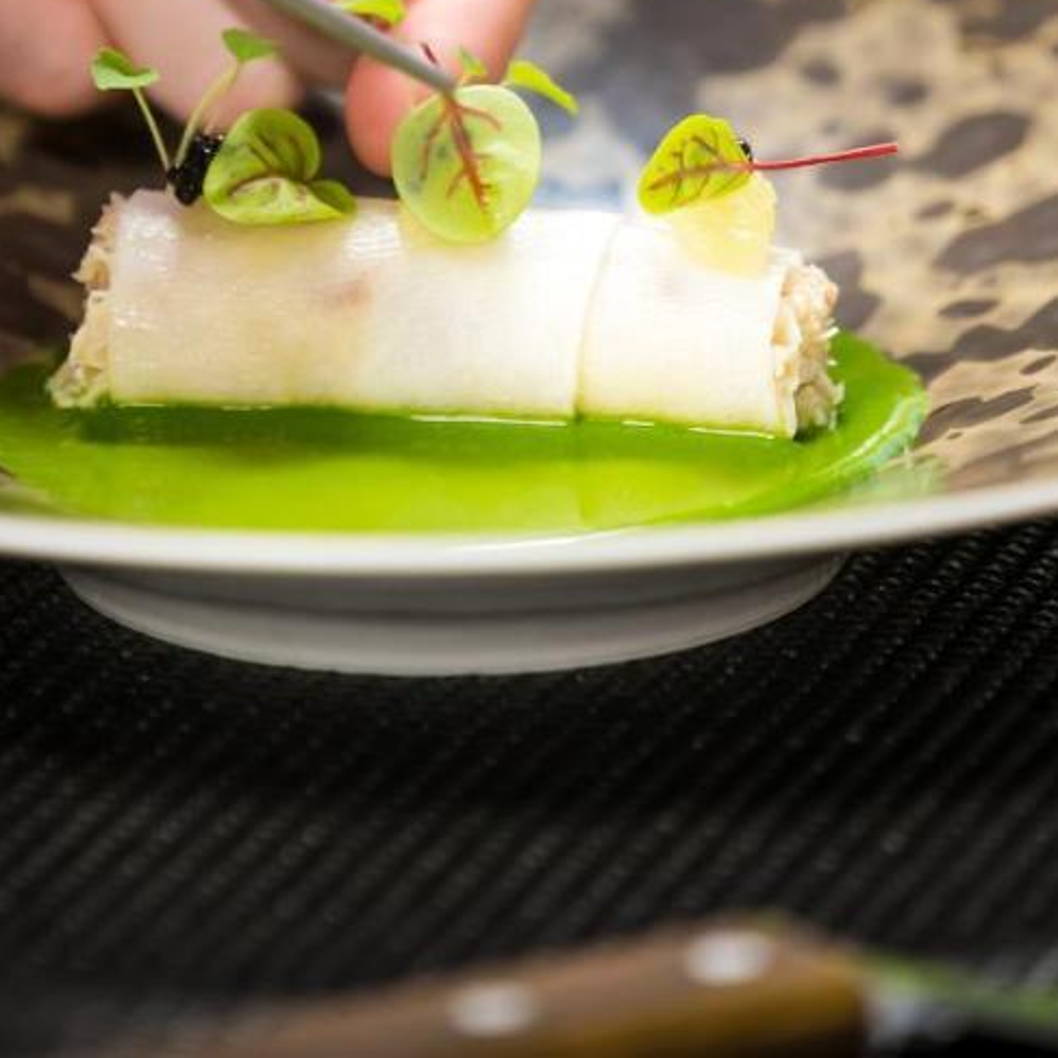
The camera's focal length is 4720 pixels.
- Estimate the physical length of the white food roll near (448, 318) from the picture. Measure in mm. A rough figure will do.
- 104 millimeters.
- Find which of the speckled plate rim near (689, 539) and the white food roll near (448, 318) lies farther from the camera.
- The white food roll.
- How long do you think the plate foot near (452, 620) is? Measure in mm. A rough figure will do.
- 94 millimeters.
